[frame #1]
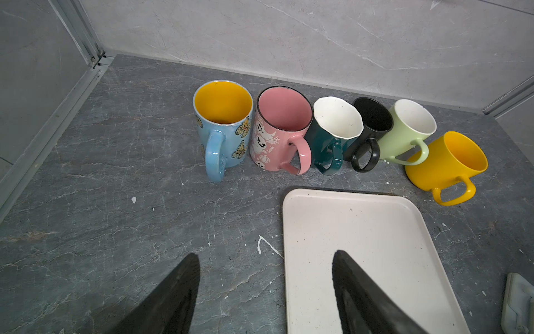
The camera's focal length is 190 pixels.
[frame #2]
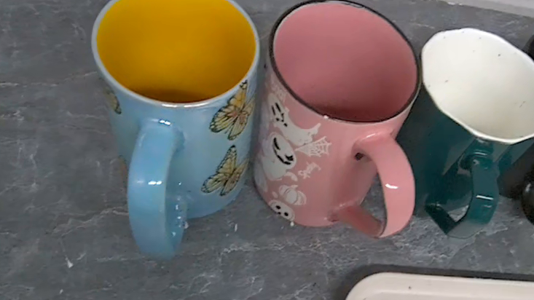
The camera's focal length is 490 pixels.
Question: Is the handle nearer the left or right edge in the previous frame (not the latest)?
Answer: Right.

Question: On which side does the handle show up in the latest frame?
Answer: Left.

